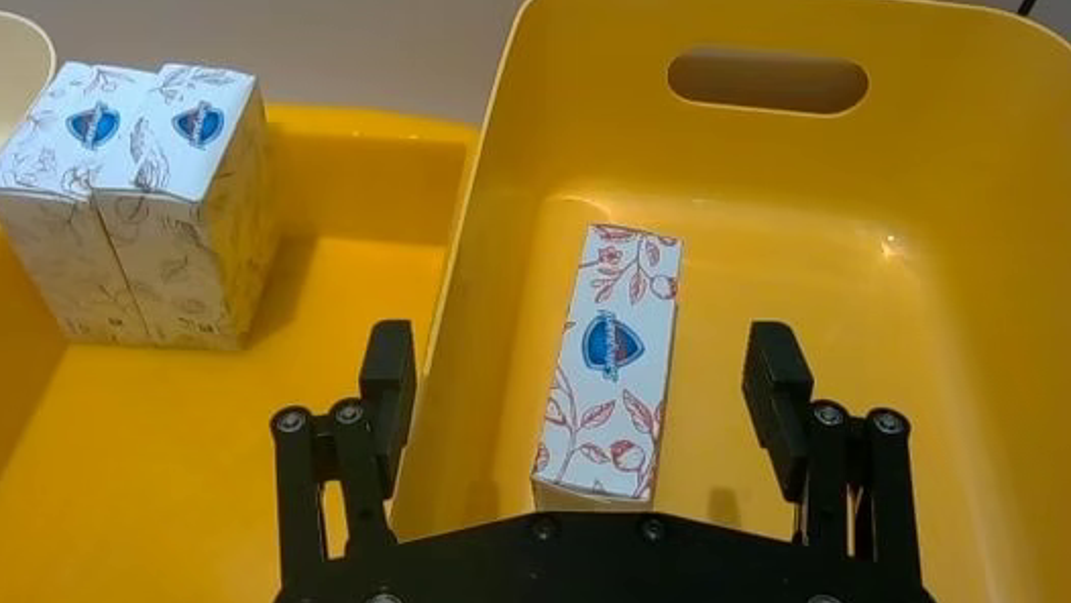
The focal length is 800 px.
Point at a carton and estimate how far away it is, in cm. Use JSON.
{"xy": [33, 186], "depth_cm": 24.8}
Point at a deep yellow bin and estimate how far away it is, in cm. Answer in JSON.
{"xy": [929, 192], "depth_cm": 34.6}
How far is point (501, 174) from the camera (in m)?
0.281
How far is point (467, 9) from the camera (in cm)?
33.8
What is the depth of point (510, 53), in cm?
27.6
